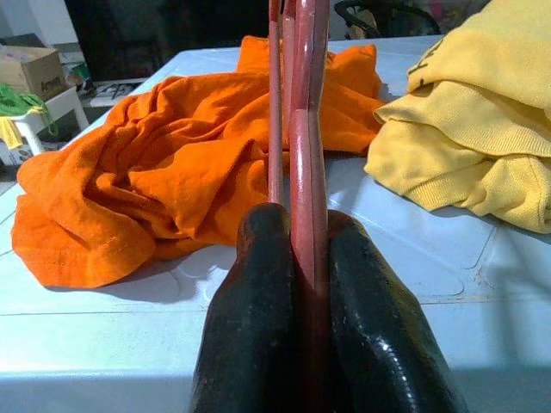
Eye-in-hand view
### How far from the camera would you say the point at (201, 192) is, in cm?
Somewhere near 19.0cm.

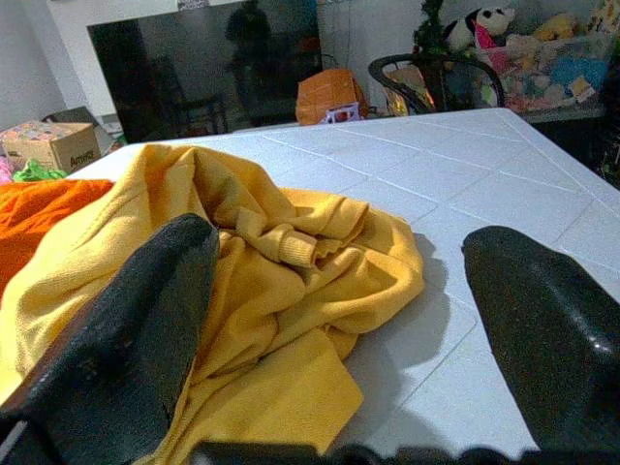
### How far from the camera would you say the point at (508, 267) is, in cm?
Somewhere near 8.3cm.

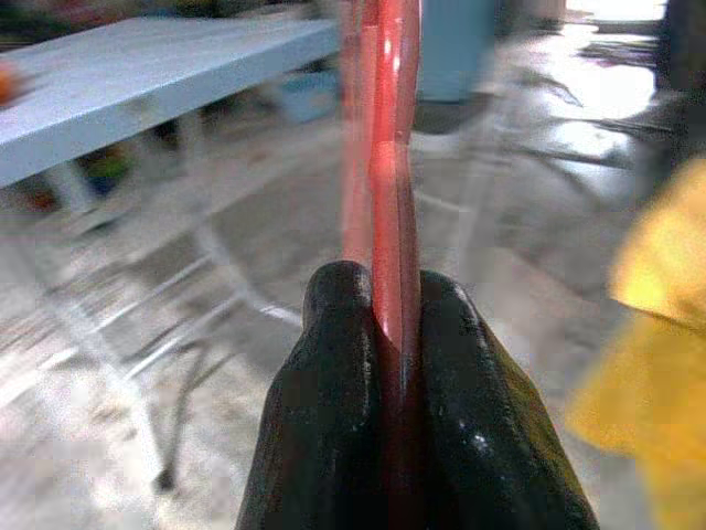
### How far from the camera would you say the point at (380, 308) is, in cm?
Somewhere near 7.3cm.

